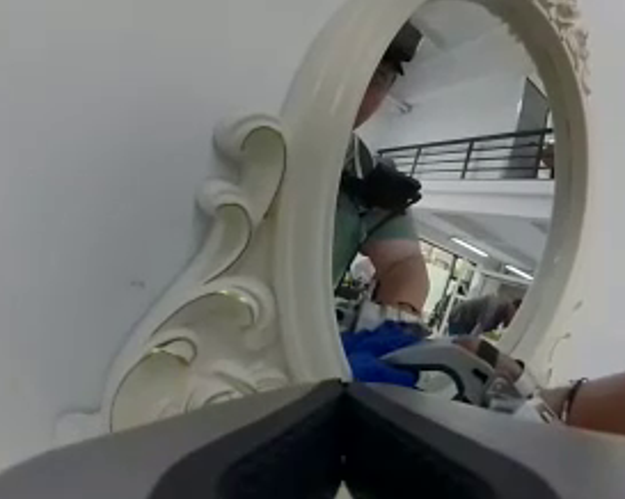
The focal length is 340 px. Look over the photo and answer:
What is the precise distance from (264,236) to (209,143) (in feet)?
0.29

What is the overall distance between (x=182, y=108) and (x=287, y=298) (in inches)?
6.89

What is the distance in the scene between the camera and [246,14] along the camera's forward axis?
258 millimetres

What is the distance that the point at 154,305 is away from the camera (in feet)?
0.89

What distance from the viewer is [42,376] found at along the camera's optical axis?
0.24 meters

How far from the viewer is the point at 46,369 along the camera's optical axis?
0.25 meters

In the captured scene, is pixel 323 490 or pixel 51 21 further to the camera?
pixel 51 21

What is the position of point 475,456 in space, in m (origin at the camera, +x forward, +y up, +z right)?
(0.065, -0.045, 0.034)

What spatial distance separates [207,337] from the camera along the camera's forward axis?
270 mm

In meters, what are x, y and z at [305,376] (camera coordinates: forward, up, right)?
(0.298, -0.112, -0.007)

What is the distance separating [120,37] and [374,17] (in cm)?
21.6

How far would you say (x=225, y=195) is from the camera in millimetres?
249

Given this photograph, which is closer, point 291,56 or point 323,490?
point 323,490

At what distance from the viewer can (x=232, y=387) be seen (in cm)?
27.4

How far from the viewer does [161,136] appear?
10.00 inches

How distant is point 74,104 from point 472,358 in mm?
400
